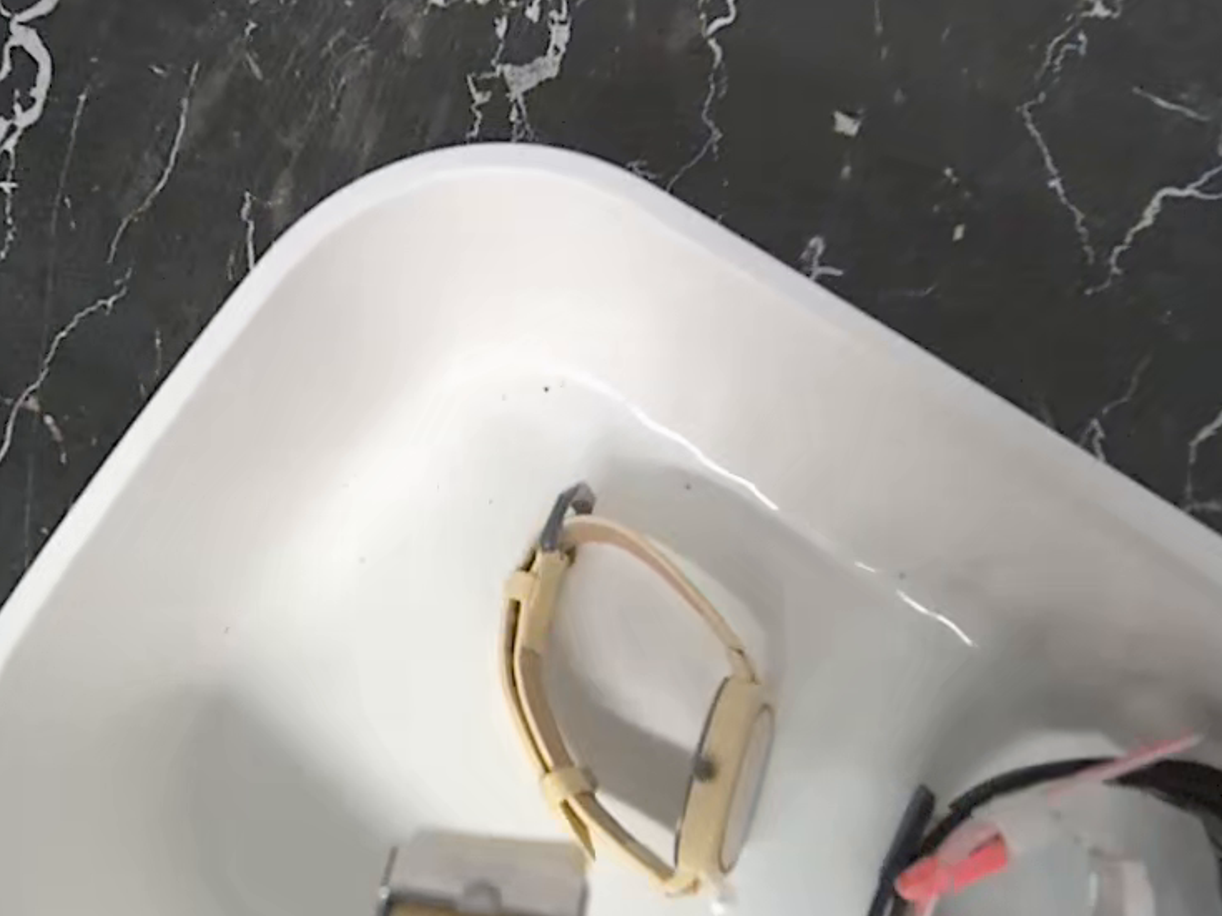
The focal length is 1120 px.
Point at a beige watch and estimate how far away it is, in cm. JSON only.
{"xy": [732, 748], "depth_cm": 19.4}
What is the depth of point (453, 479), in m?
0.24
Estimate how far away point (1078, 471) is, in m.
0.17
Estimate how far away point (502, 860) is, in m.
0.08
